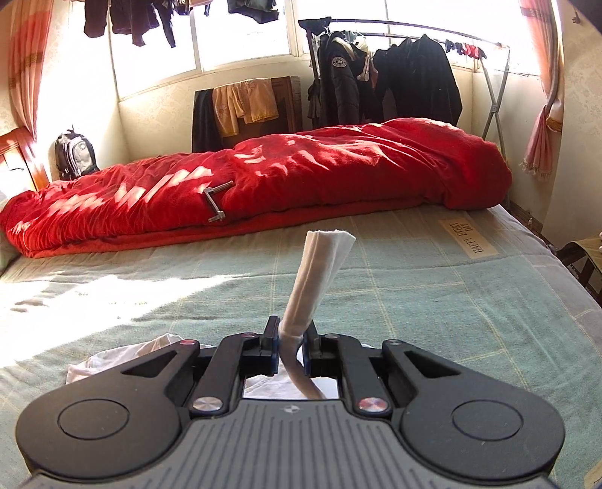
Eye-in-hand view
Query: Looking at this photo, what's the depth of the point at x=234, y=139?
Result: 1.519 m
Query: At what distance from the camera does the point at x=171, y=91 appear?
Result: 1.832 m
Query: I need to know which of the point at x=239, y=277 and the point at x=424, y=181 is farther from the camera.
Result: the point at x=424, y=181
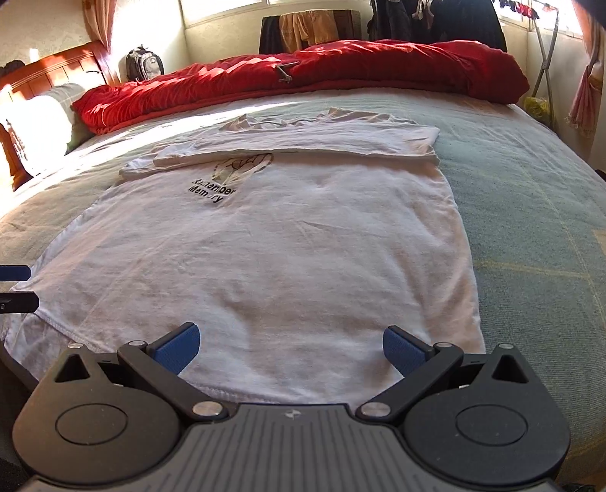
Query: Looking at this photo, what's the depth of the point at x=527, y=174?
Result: 0.288 m
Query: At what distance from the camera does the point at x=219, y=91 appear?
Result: 0.790 m
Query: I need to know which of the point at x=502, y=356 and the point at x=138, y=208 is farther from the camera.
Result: the point at x=138, y=208
